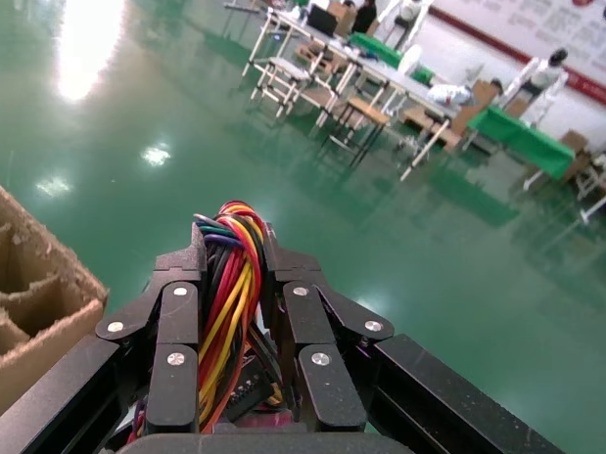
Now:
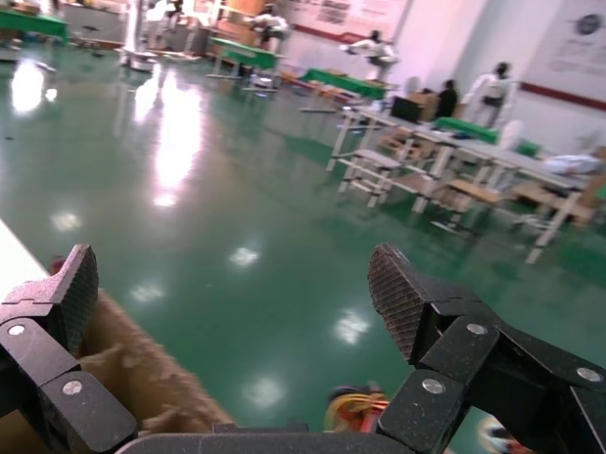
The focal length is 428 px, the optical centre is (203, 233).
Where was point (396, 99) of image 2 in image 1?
[314, 8]
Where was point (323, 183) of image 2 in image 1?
[237, 88]
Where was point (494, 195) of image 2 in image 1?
[385, 116]
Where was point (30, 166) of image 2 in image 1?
out of view
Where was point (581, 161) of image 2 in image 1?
[456, 93]
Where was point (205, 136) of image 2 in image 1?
[122, 23]
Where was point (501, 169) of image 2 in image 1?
[397, 92]
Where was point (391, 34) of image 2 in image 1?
out of view
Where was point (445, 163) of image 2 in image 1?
[350, 81]
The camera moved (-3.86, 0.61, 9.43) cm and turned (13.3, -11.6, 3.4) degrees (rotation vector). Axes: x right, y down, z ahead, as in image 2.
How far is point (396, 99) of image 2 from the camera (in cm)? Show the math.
Same point in image 1: (314, 8)
Lens distortion: small
Without the rotation = (314, 8) rotated by (-13.3, 11.6, -3.4) degrees = (387, 104)
Parallax in x = 387 - 396 = -9 px, too small to triangulate
Depth ≈ 431.8 cm
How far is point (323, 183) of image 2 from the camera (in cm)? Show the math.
Same point in image 1: (237, 88)
Lens distortion: small
Without the rotation = (237, 88) rotated by (-13.3, 11.6, -3.4) degrees = (317, 185)
Parallax in x = 317 - 323 = -6 px, too small to triangulate
Depth ≈ 437.6 cm
